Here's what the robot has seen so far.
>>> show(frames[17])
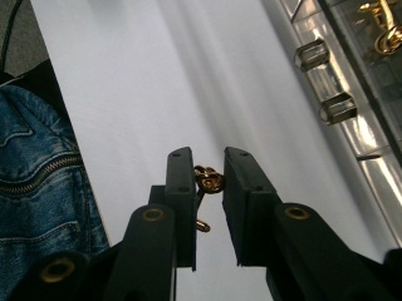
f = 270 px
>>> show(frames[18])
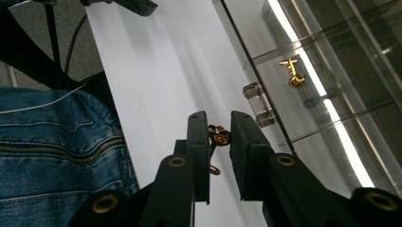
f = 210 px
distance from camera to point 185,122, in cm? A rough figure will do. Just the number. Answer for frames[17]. 20
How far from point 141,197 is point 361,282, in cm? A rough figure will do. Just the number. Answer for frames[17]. 16
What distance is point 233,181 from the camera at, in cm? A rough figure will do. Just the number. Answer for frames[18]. 23
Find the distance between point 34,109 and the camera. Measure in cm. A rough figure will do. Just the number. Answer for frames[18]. 27
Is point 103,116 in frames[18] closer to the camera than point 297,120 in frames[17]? no
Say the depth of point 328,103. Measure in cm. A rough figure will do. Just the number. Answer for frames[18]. 20
